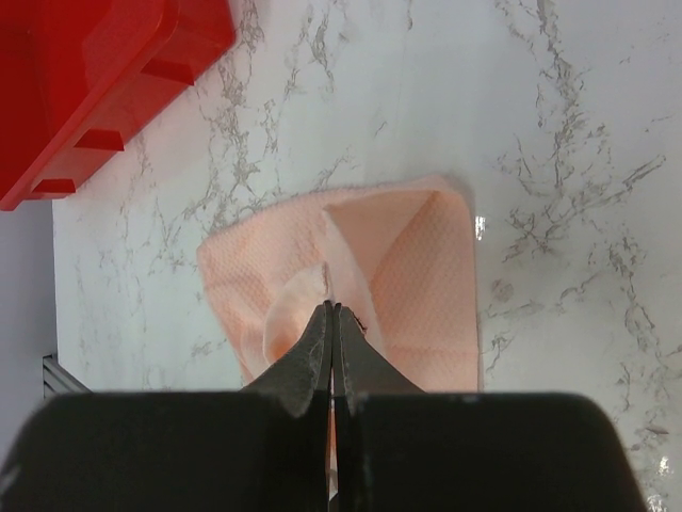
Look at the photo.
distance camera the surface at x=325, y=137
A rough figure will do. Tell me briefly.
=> In this image, the depth of the surface at x=325, y=137 is roughly 30 centimetres.
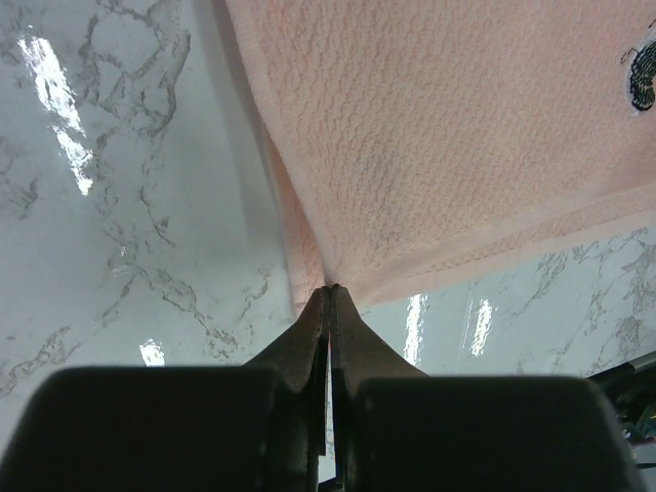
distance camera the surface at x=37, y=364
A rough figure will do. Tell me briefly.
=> In this image, the depth of the surface at x=37, y=364 is roughly 15 centimetres.
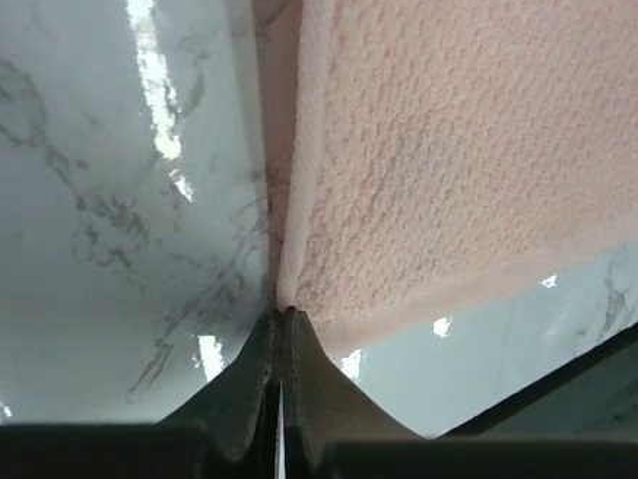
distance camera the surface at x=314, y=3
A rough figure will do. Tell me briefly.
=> In this image, the depth of the surface at x=314, y=3 is roughly 11 centimetres.
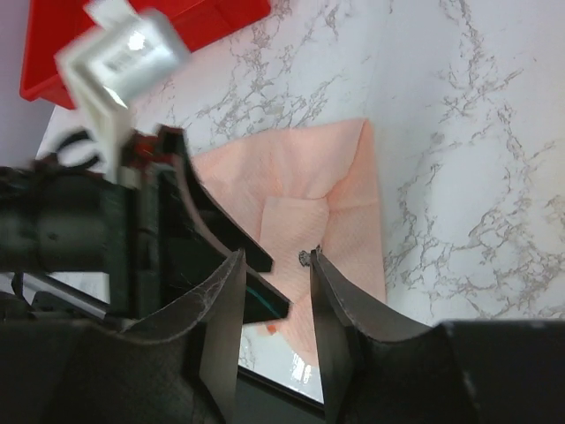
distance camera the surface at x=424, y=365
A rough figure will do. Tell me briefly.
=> In this image, the depth of the surface at x=424, y=365 is roughly 4 centimetres.
